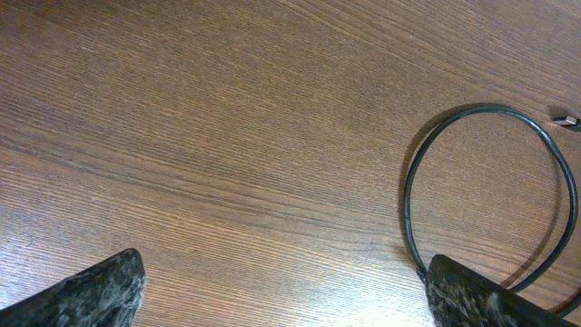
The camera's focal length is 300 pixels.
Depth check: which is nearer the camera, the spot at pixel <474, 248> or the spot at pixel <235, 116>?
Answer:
The spot at pixel <235, 116>.
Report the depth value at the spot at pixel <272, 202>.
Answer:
About 23.5 cm.
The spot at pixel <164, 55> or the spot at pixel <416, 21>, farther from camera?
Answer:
The spot at pixel <416, 21>.
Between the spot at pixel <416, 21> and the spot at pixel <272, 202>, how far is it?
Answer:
About 19.7 cm.
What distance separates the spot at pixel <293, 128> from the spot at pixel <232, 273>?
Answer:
About 12.4 cm.
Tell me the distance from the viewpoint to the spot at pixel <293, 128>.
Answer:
About 23.6 cm.
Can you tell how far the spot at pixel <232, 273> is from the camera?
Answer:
About 23.1 cm.
